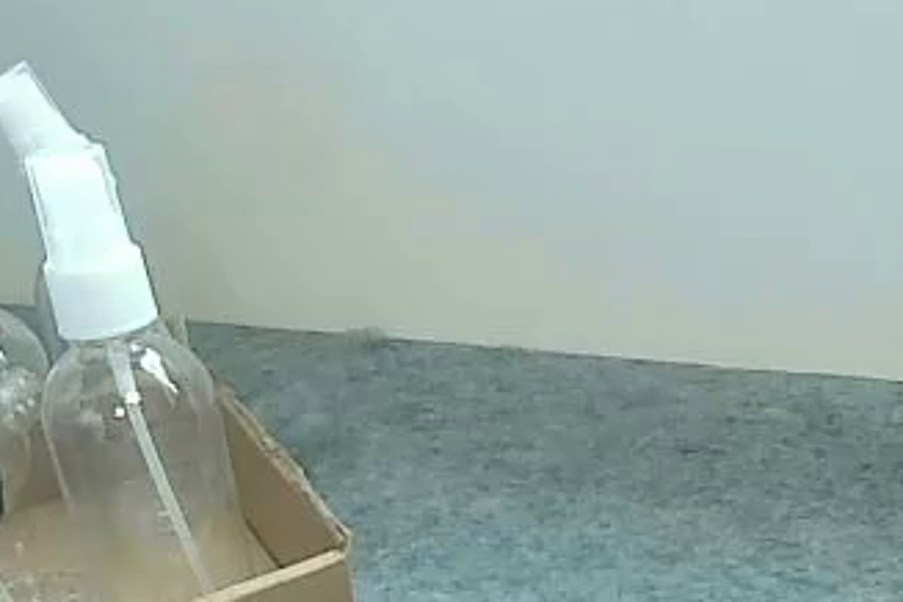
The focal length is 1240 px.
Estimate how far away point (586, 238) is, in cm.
47.0
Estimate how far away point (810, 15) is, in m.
0.404
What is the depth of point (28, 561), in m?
0.389
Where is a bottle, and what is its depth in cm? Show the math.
Position in the image: (133, 418)
Endpoints: (46, 397), (191, 354)
Size in the image = √((191 - 46)² + (397 - 354)²) = 151 px
Real size ≈ 3.6 cm
Distance = focal length · real size / size in the image = 1240 · 3.6 / 151 = 29.6 cm
